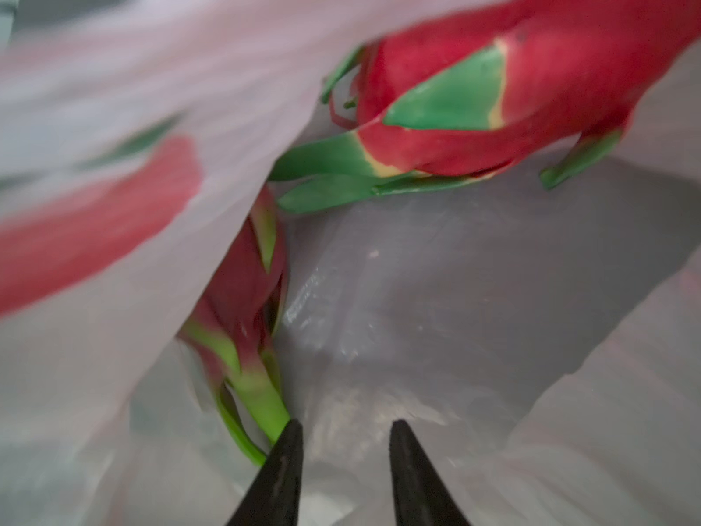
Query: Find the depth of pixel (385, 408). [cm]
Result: The z-distance from the camera to pixel (385, 408) is 16.3 centimeters.
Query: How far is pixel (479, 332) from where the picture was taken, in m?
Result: Relative to the camera, pixel (479, 332) sits at a depth of 0.153 meters.
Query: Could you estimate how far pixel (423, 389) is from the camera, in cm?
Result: The range from the camera to pixel (423, 389) is 15.9 centimeters.
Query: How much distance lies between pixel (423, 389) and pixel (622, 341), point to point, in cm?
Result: The distance of pixel (423, 389) from pixel (622, 341) is about 9.5 centimeters.
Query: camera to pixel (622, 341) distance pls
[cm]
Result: Pixel (622, 341) sits 13.6 centimeters from the camera.
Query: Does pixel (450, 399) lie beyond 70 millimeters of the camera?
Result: yes
